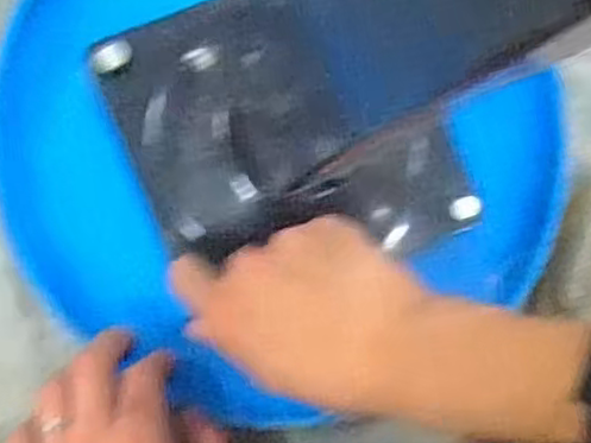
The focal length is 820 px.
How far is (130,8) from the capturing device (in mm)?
418

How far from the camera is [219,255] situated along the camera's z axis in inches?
14.95

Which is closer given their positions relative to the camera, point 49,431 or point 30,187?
point 49,431

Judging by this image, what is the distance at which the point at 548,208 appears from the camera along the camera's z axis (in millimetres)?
439

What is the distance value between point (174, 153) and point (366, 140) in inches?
4.04

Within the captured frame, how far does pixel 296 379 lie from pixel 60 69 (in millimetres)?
196

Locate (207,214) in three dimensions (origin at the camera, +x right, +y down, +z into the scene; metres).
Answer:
(-0.045, -0.004, 0.424)

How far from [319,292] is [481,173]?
0.138m

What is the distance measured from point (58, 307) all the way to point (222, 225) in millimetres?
91

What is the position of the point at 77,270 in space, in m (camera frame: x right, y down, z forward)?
(-0.109, 0.024, 0.412)

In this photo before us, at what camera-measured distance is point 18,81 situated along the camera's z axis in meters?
0.406

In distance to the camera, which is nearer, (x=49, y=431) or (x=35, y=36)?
(x=49, y=431)

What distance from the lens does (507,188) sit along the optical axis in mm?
436

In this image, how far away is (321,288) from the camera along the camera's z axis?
34.9 centimetres

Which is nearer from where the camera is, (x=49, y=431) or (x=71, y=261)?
(x=49, y=431)

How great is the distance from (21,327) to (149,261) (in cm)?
7.8

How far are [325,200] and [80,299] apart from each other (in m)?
0.136

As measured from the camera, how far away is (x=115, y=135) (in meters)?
0.420

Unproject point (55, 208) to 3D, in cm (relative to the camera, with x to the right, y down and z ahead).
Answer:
(-12.0, -0.7, 41.2)

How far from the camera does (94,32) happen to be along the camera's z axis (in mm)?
414

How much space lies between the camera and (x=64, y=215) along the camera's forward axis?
41.3cm
